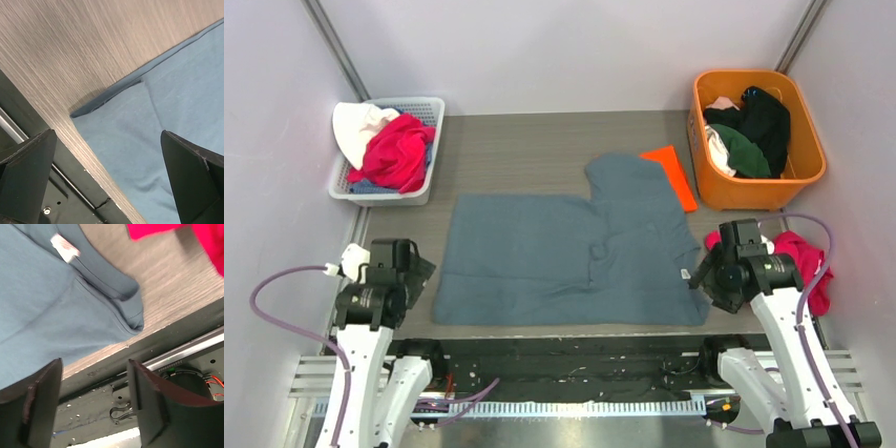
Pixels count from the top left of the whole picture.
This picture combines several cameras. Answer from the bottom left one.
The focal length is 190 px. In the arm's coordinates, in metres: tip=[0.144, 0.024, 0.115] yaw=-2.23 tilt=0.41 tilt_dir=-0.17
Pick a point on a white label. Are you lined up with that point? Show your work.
White label: pixel (63, 248)
Spot straight below the gripper: (112, 316)
Error right in the image ≈ -0.056 m
Error up in the image ≈ 0.076 m
Image right, in the arm's axes = (cos(yaw), sin(yaw)) = (cos(-2.23), sin(-2.23)) = (-0.612, -0.790)
Image up, in the arm's axes = (-sin(yaw), cos(yaw)) = (0.790, -0.612)
Move = error right · image right + error up · image up = -0.056 · (-0.612, -0.790) + 0.076 · (0.790, -0.612) = (0.094, -0.002) m
New position = tip + move = (0.144, 0.024) + (0.094, -0.002) = (0.238, 0.022) m
Length of the move = √(0.094² + (-0.002)²) = 0.094 m
Lined up (within 0.02 m)? 0.094 ≥ 0.02, so no
